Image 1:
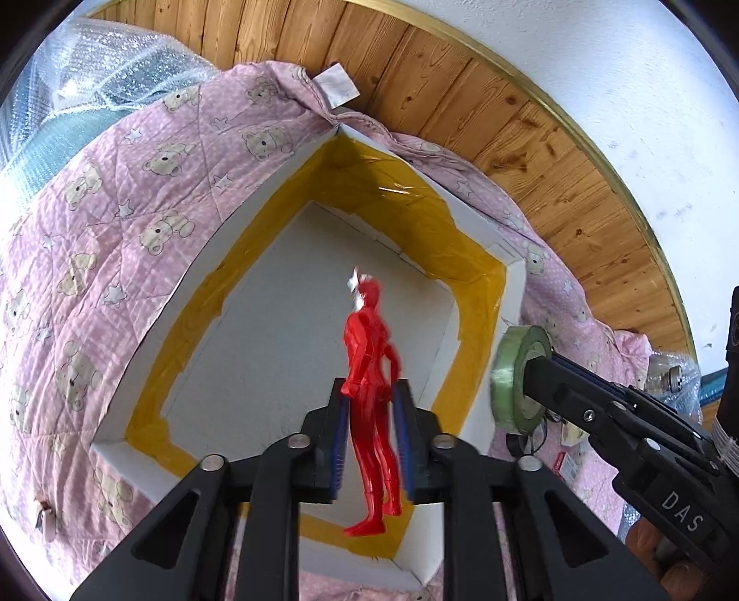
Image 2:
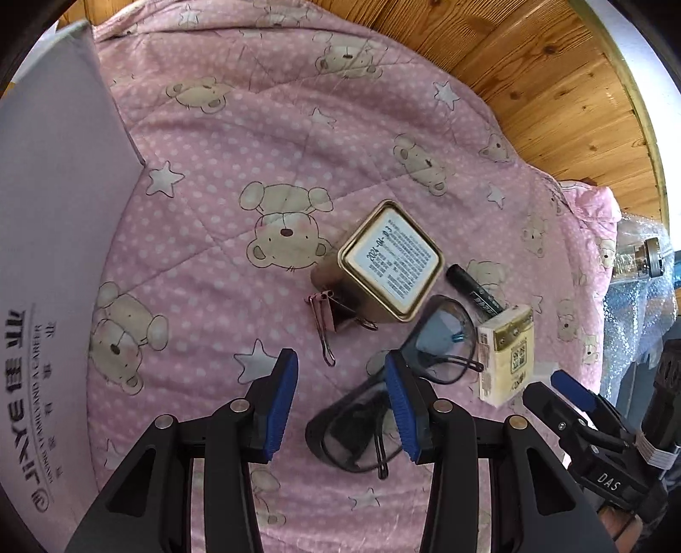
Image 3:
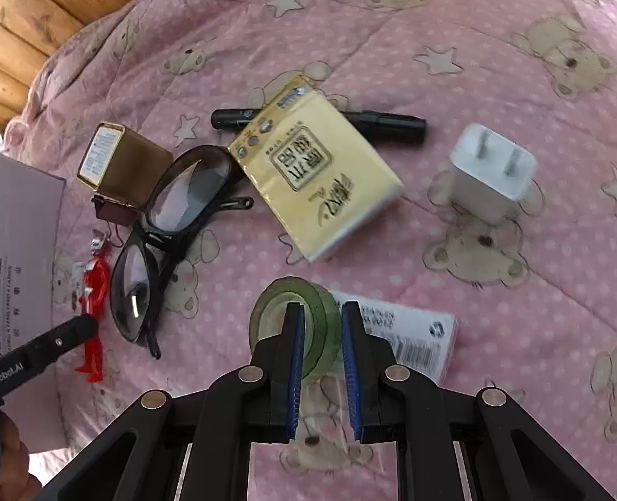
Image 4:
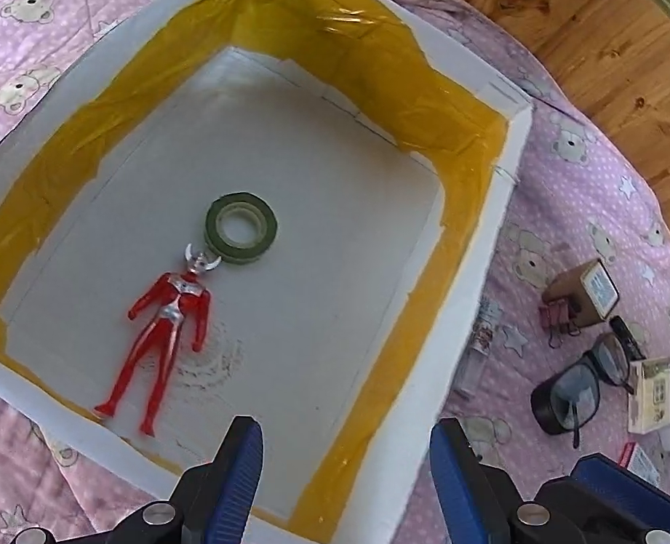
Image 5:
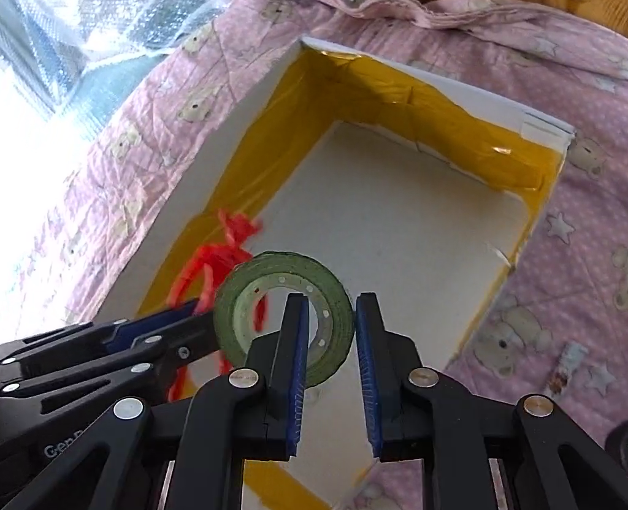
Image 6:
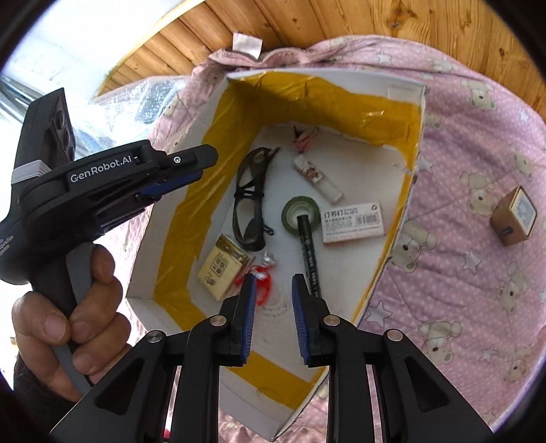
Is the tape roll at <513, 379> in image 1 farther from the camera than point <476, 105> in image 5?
No.

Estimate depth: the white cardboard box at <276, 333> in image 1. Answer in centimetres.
25.5

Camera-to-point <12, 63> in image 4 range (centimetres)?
27.5

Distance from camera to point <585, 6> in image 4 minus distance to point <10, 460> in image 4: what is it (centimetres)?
13.9

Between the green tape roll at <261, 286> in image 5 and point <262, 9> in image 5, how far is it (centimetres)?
44.6

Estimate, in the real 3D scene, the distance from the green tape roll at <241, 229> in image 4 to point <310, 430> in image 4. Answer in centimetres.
13.7

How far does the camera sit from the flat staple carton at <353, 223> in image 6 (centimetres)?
21.0

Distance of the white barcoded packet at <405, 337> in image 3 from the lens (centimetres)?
12.2

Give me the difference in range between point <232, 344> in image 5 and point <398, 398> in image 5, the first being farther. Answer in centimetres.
4.7

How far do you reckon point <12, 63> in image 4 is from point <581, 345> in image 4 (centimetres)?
56.9

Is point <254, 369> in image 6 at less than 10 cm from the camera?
No.

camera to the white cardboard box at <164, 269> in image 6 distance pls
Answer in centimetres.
24.0

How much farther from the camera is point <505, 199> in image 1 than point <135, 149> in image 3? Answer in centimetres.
20.2

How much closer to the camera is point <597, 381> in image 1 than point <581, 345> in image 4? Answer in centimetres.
27.3

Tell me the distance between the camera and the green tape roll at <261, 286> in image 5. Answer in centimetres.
12.4

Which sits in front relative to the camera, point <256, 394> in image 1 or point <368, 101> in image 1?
point <256, 394> in image 1

